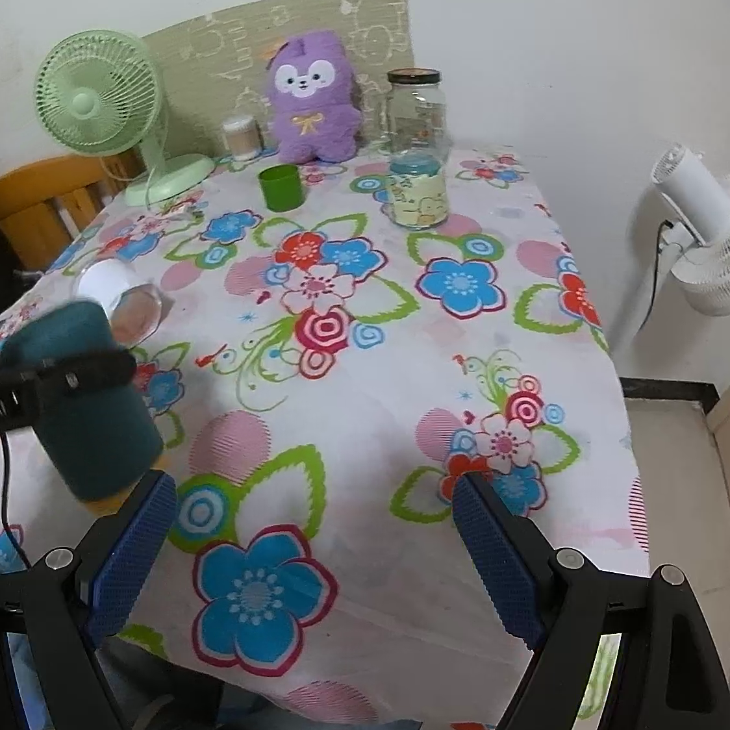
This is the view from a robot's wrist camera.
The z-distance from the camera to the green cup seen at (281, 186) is forty-four centimetres.
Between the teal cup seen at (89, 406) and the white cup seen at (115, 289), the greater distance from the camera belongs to the white cup.
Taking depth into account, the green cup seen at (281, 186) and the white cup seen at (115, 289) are twenty-four centimetres apart.
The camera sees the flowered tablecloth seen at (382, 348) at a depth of thirty centimetres.
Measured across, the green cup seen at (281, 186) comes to five centimetres.
